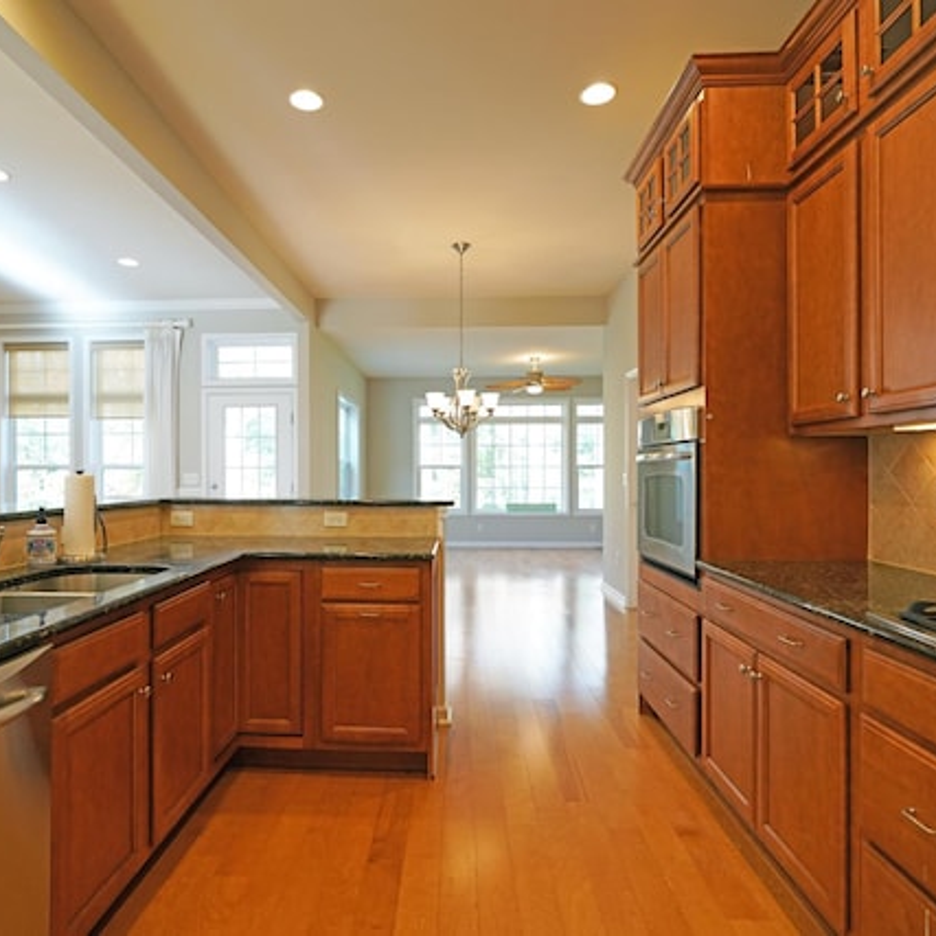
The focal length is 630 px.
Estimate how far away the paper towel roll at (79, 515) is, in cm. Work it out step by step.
Edge pixels: (79, 470), (79, 561)
Physical size: about 33.6 cm
Apparent size = 561 - 470 = 91 px
Distance from the camera = focal length * physical size / apparent size = 630 * 33.6 / 91 = 232.6 cm
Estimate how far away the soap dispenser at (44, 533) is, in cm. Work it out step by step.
Edge pixels: (42, 508), (41, 565)
Physical size: about 20.0 cm
Apparent size = sqrt((42 - 41)^2 + (565 - 508)^2) = 57 px
Distance from the camera = focal length * physical size / apparent size = 630 * 20.0 / 57 = 221.1 cm
